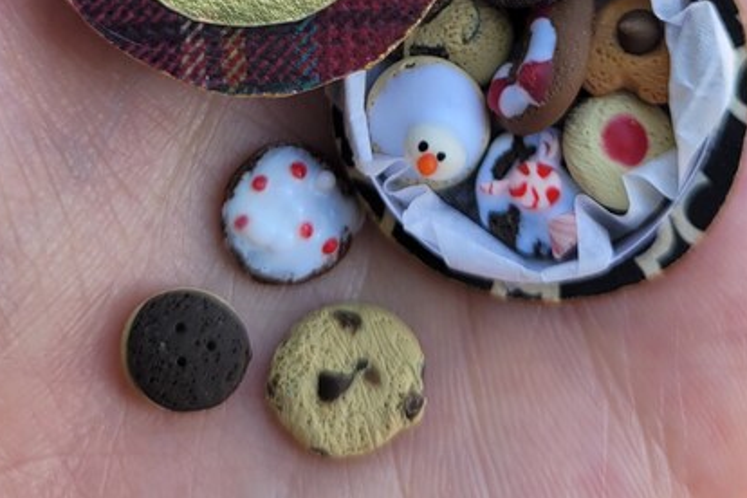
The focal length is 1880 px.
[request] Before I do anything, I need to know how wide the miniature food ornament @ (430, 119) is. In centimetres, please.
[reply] 1.0 centimeters, roughly.
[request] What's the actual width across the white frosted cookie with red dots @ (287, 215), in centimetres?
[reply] Something like 1.1 centimeters.
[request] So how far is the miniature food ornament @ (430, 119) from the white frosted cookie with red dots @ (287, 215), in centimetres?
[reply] About 1.4 centimeters apart.
